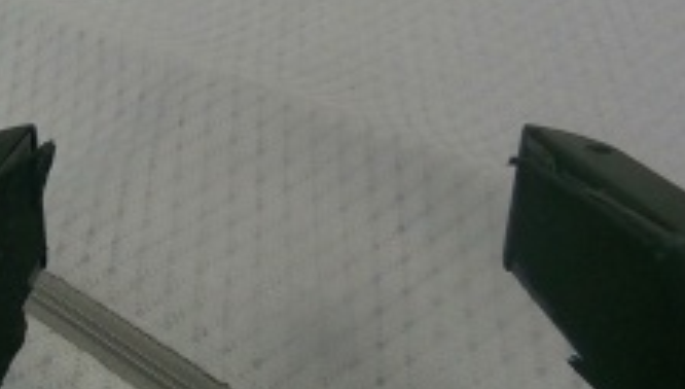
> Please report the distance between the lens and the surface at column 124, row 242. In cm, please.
16.2
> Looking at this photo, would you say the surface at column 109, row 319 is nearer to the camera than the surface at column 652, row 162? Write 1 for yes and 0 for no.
1
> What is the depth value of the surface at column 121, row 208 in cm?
16.7
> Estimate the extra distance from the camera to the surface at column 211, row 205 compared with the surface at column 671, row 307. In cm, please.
9.2
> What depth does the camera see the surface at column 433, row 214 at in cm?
17.3
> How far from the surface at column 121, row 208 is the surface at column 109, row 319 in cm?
3.0
